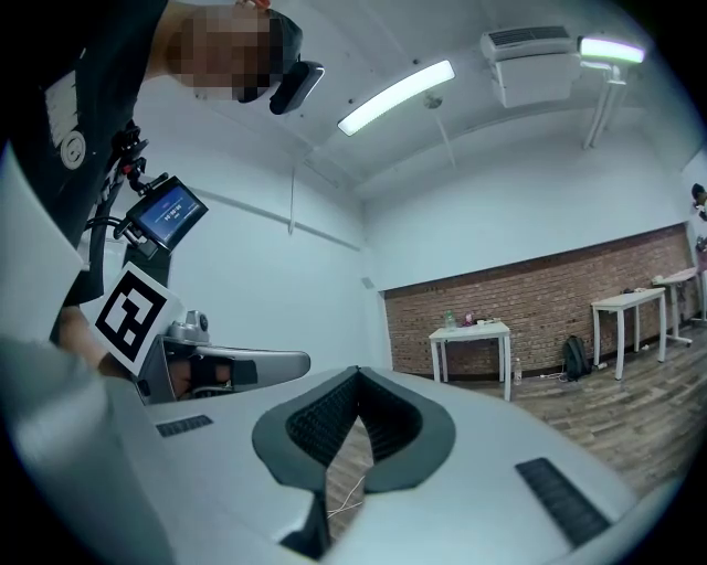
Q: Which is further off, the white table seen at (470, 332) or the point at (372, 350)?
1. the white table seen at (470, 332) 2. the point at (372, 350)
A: 2.
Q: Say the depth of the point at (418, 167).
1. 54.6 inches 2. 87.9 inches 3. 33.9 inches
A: 2.
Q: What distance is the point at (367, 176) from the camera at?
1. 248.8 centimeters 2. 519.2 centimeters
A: 1.
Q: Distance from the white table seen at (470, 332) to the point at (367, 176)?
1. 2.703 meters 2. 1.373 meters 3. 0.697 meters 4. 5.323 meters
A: 1.
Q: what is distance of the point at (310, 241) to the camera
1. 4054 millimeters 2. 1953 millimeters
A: 2.
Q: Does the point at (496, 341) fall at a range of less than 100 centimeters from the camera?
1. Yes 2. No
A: 2.
